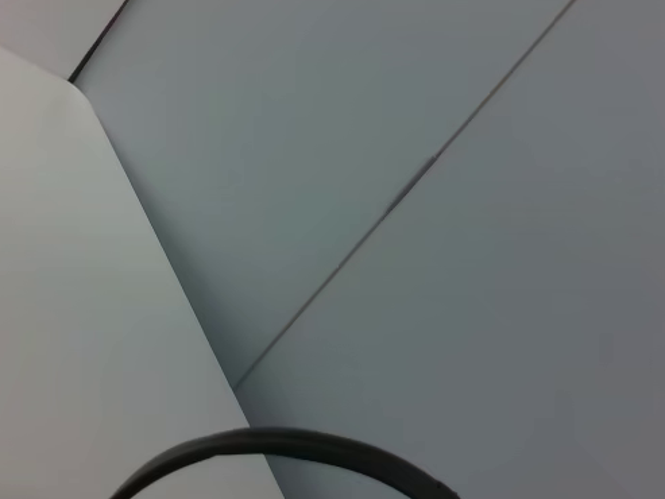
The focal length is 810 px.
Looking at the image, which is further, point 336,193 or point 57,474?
point 336,193

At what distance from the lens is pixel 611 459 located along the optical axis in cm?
40.1

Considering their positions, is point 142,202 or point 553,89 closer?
point 553,89

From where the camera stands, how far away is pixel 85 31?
0.774m

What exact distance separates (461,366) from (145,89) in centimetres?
41.6

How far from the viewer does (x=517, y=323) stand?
1.483ft

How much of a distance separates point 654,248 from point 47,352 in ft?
1.039

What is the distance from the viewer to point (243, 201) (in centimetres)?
61.7

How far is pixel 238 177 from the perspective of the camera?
62.6 cm

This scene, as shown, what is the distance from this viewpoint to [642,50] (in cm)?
44.6

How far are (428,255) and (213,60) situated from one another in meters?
0.289

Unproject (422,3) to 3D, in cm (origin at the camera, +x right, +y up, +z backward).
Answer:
(6.1, 16.6, -55.2)

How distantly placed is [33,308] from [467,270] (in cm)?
24.9

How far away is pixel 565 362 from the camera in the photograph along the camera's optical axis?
429 millimetres

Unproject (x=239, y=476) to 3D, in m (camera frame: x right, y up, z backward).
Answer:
(-0.053, -0.129, -0.467)

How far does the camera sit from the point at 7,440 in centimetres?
36.6

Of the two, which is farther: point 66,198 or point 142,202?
point 142,202
